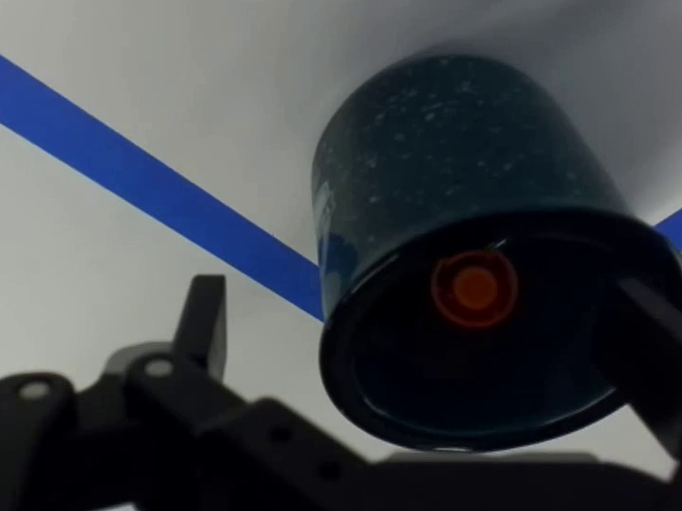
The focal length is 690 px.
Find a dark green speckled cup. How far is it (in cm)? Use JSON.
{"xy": [458, 174], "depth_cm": 18.6}
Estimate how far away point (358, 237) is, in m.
0.194
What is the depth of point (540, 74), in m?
0.250
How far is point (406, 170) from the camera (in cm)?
19.7
